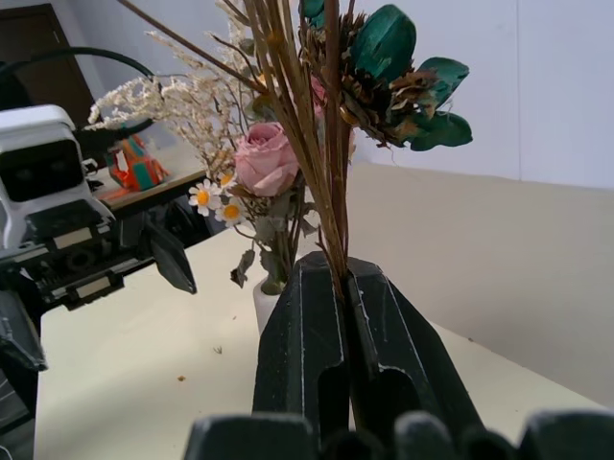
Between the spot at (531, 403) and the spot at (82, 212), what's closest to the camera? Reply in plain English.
Closer: the spot at (82, 212)
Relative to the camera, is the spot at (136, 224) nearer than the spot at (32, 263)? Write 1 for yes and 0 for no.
0
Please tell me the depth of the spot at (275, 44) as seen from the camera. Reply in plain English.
The camera is 3.2 in from the spot at (275, 44).
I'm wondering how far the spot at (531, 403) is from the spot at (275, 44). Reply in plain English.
roughly 13.3 in
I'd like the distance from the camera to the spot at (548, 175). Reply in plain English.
It's roughly 23.8 in from the lens.
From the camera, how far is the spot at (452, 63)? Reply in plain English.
It's 3.6 in away.
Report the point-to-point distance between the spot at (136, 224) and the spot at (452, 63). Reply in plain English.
Roughly 8.4 in.
